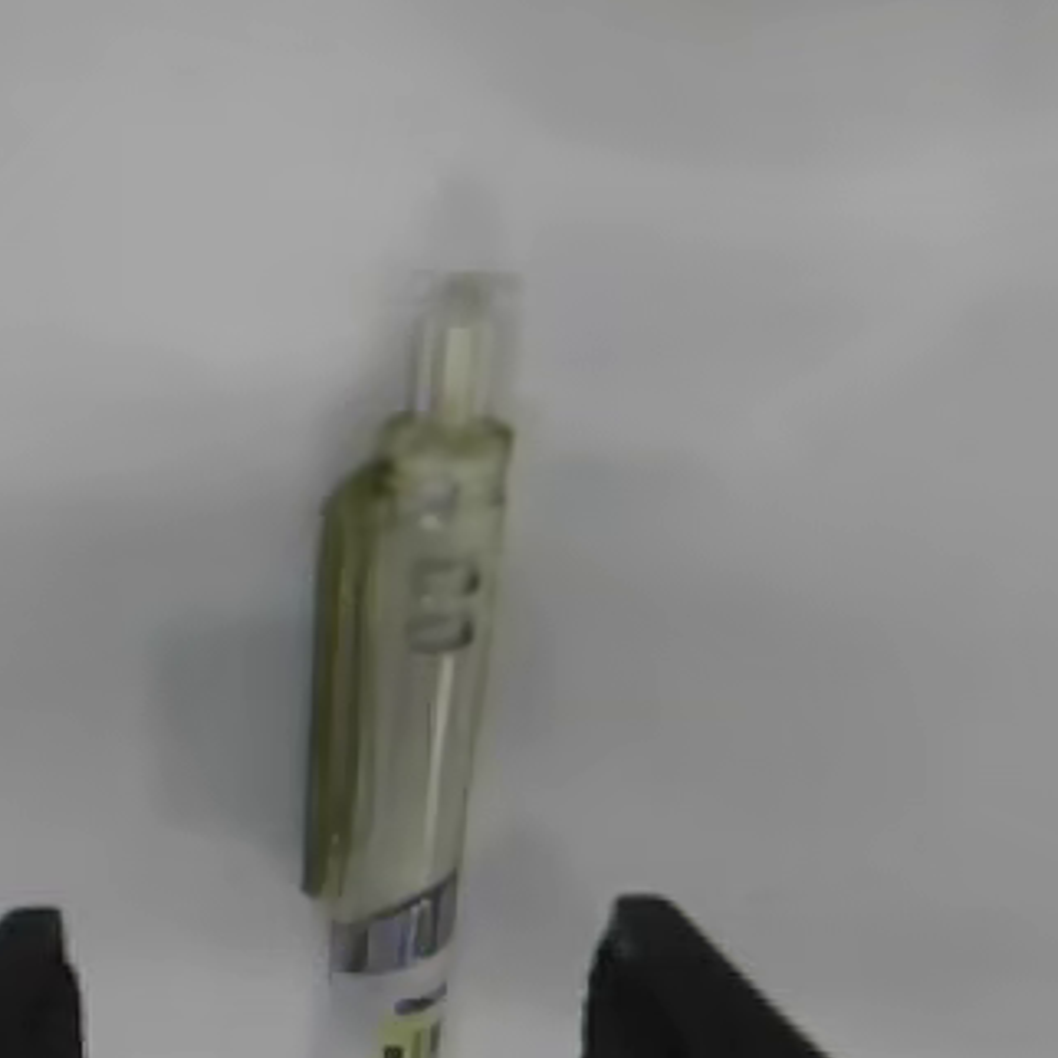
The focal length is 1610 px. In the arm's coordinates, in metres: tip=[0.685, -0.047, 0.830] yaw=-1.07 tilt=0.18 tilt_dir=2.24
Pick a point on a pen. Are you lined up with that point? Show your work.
Pen: at (399, 875)
Where the gripper would land: (366, 776)
Offset right in the picture ≈ 0.004 m
Offset up in the picture ≈ -0.010 m
Picture right, in the arm's axes = (cos(yaw), sin(yaw)) = (cos(-1.07), sin(-1.07)) = (0.480, -0.877)
Picture up, in the arm's axes = (-sin(yaw), cos(yaw)) = (0.877, 0.480)
Move = offset right * picture right + offset up * picture up = 0.004 * (0.480, -0.877) + (-0.010) * (0.877, 0.480) = (-0.007, -0.008) m
Target = tip + move = (0.685, -0.047) + (-0.007, -0.008) = (0.678, -0.055) m
Distance to move = sqrt((-0.007)^2 + (-0.008)^2) = 0.011 m
Lined up (within 0.02 m)? 0.011 < 0.02, so yes
